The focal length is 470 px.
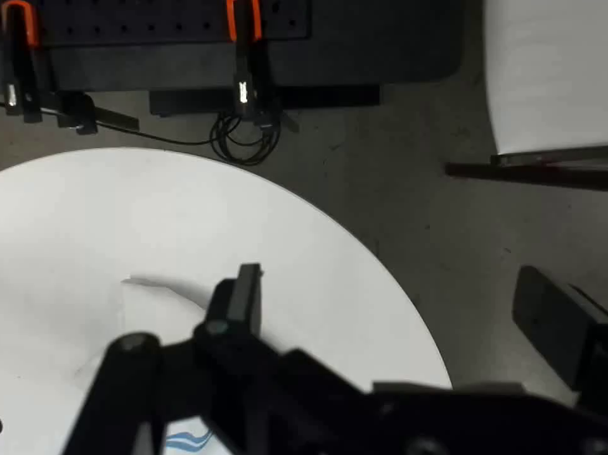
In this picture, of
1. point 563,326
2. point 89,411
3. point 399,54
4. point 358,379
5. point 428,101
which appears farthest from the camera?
point 428,101

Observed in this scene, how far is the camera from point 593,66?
0.756m

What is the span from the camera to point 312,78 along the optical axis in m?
0.454

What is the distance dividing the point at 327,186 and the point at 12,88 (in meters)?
0.897

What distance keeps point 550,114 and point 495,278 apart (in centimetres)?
58.4

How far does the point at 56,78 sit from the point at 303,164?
2.733 ft

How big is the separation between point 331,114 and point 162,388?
3.880ft

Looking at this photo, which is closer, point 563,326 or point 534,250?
point 563,326

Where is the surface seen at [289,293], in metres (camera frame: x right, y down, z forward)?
(-0.019, 0.086, 0.607)

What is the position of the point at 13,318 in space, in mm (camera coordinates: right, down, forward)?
(-405, 127, 645)

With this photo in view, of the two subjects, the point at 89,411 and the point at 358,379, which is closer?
the point at 89,411

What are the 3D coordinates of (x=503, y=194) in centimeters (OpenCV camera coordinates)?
(52.1, -8.6, 121.9)

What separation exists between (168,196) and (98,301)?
179 mm

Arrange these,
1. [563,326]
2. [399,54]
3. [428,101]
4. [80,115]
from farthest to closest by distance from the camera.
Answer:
1. [428,101]
2. [80,115]
3. [399,54]
4. [563,326]

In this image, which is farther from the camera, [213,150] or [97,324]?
[213,150]

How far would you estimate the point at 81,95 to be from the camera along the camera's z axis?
0.494m

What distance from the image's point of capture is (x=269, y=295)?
609mm

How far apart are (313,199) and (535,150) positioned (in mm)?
603

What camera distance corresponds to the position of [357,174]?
1.246 meters

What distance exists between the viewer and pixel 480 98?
1.197 meters

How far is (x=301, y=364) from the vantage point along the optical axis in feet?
0.310

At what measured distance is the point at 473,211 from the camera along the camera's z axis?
1.231 metres

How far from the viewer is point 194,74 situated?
0.449m
